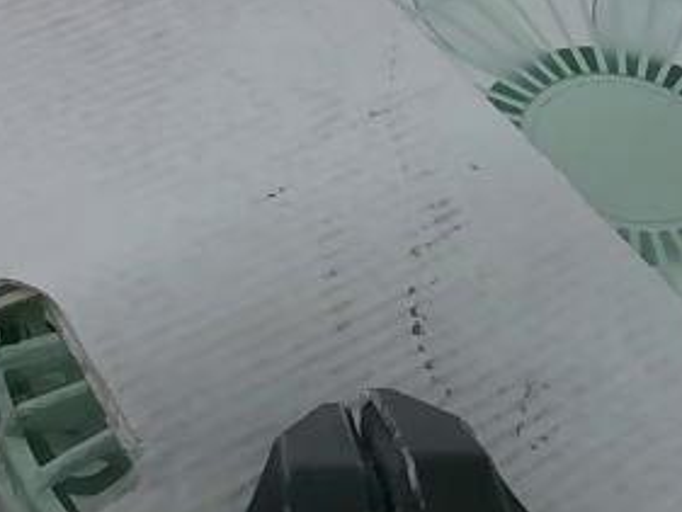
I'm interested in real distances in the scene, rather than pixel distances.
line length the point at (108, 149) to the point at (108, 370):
3.3 centimeters
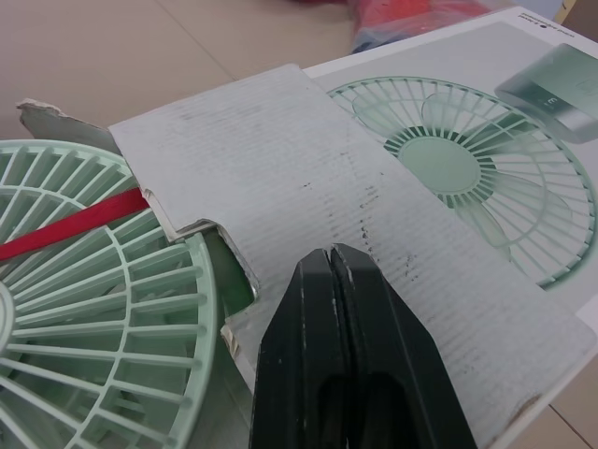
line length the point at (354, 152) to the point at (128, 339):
9.4 centimeters
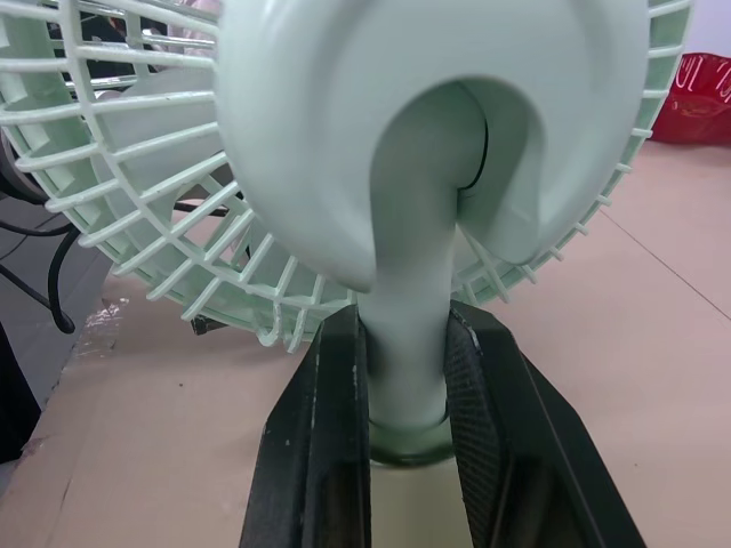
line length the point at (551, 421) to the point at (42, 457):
23.5 centimeters
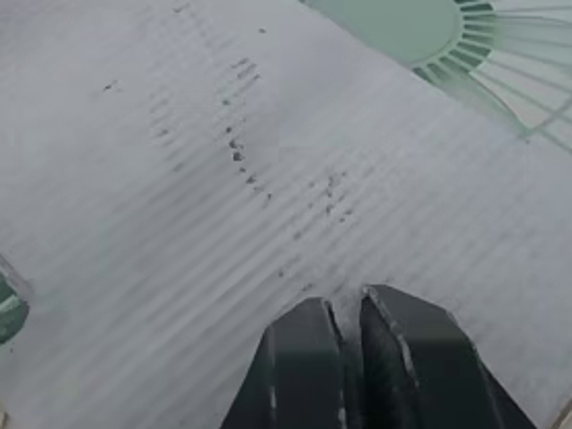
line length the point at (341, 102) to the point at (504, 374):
5.3 centimeters
